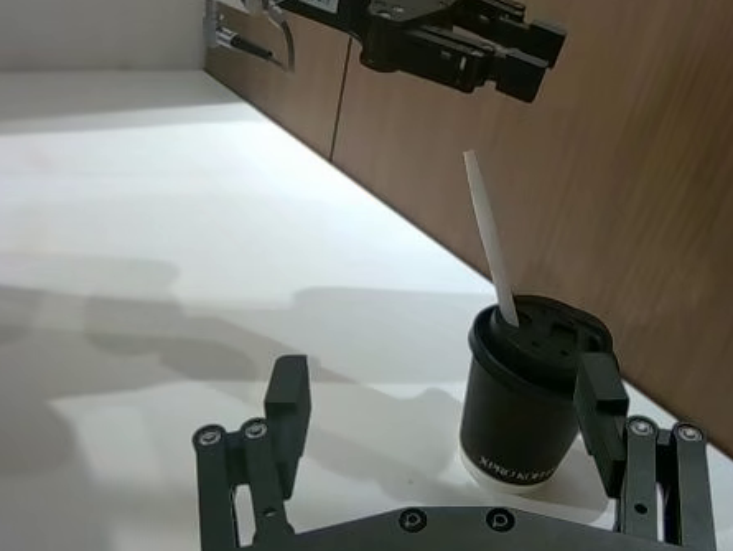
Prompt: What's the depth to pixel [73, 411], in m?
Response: 0.418 m

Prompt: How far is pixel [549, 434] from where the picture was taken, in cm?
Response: 37.2 cm

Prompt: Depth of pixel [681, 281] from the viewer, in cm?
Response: 47.3 cm

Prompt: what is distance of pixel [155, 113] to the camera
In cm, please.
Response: 84.4 cm

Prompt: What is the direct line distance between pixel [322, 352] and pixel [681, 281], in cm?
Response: 27.5 cm

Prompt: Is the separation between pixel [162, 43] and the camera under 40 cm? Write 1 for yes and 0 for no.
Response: 0

